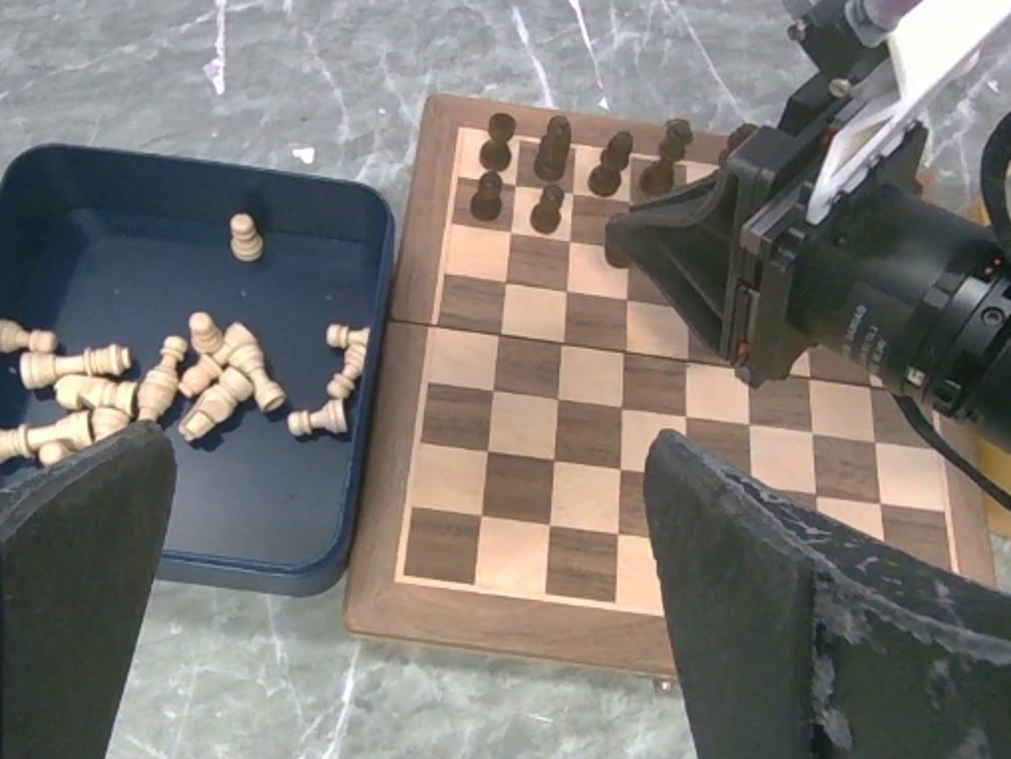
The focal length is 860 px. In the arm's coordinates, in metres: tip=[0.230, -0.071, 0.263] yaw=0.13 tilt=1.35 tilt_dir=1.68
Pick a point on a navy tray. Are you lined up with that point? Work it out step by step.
Navy tray: at (100, 257)
Spot straight below the gripper: (378, 625)
Offset right in the image ≈ -0.152 m
Offset up in the image ≈ 0.182 m
Image right, in the arm's axes = (cos(yaw), sin(yaw)) = (cos(0.13), sin(0.13)) = (0.992, 0.130)
Image up, in the arm's axes = (-sin(yaw), cos(yaw)) = (-0.130, 0.992)
Move = offset right * image right + offset up * image up = -0.152 * (0.992, 0.130) + 0.182 * (-0.130, 0.992) = (-0.174, 0.161) m
New position = tip + move = (0.230, -0.071) + (-0.174, 0.161) = (0.056, 0.090) m
Distance to move = sqrt((-0.174)^2 + 0.161^2) = 0.237 m
Lined up (within 0.02 m)? 0.237 >= 0.02, so no
